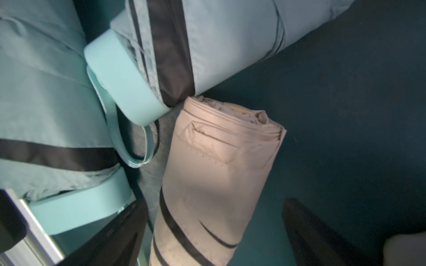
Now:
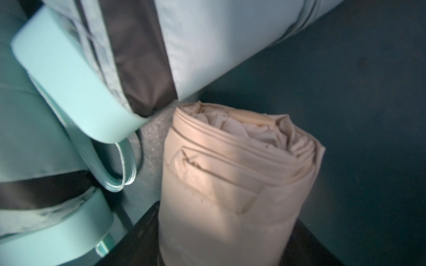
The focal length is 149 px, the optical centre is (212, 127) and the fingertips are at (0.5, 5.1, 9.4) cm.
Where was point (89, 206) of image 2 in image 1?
[117, 177]
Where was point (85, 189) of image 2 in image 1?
[114, 163]
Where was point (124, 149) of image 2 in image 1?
[147, 133]
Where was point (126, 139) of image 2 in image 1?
[147, 126]
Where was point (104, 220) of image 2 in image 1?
[125, 190]
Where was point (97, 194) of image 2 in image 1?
[121, 170]
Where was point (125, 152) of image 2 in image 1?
[148, 135]
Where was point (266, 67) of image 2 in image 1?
[253, 77]
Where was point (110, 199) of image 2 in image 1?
[129, 177]
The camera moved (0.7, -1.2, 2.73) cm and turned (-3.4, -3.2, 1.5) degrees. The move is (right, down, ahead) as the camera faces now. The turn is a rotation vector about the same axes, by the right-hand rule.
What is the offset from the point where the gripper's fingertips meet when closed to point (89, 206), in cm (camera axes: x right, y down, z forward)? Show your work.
In image 1: (117, 177)
Lens distortion: small
With the camera's turn undone = (117, 177) rotated by (3.4, 3.2, -1.5) degrees = (131, 168)
Disparity in x = 131 - 89 = 42 px
Pixels from centre = 131 - 212 = -81 px
Depth = (focal length * move right - pixels from centre * move ahead) / disparity = (149 * 0.7 - (-81) * 2.73) / 42 = (104.3 - (-221.13)) / 42 = 325.43 / 42 = 7.7 cm
Right of the camera: about -6.4 cm
Down from the camera: about 3.9 cm
Offset = (right, down, depth) - fingertips = (-6.4, 3.9, 7.7) - (0.5, 5.1, 9.4) = (-6.9, -1.2, -1.7) cm
Would the fingertips close on that exact spot? no
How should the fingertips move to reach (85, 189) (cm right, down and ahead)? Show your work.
In image 1: (114, 163)
Lens distortion: small
With the camera's turn undone = (114, 163) rotated by (3.4, 3.2, -1.5) degrees = (127, 155)
Disparity in x = 127 - 85 = 42 px
Pixels from centre = 127 - 212 = -85 px
Depth = (focal length * move right - pixels from centre * move ahead) / disparity = (149 * 0.7 - (-85) * 2.73) / 42 = (104.3 - (-232.05)) / 42 = 336.35 / 42 = 8.0 cm
Right of the camera: about -6.8 cm
Down from the camera: about 3.1 cm
Offset = (right, down, depth) - fingertips = (-6.8, 3.1, 8.0) - (0.5, 5.1, 9.4) = (-7.3, -2.0, -1.4) cm
Would the fingertips close on that exact spot? no
